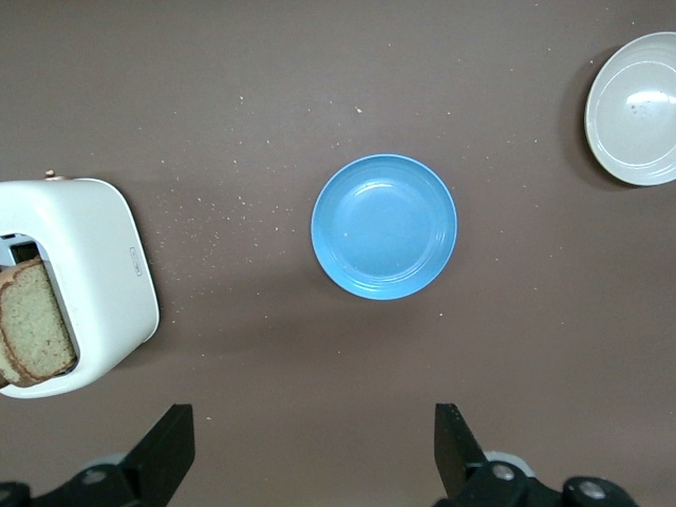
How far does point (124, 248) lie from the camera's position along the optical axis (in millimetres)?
496

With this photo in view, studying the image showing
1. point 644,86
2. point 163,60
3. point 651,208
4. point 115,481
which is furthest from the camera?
point 651,208

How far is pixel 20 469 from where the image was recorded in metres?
0.603

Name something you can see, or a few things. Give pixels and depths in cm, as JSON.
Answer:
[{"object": "beige plate", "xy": [637, 108], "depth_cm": 56.1}]

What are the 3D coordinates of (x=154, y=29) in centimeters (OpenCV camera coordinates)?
(-23.6, -28.8, 51.0)

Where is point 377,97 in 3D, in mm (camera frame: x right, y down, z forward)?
(48, -213, 544)

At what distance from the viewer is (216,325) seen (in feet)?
1.918

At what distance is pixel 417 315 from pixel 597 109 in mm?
376

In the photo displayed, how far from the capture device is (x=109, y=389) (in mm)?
590

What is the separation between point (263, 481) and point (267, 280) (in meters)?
0.323

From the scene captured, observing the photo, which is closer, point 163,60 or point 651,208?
point 163,60

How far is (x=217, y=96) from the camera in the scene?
0.530 metres

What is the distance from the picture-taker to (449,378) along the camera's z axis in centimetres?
62.4

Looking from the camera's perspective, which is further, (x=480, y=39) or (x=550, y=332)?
(x=550, y=332)

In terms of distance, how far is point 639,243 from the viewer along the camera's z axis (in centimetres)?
60.5

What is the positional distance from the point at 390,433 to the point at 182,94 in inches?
22.50

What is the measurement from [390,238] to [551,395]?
36.7 cm

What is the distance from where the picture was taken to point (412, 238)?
0.572 metres
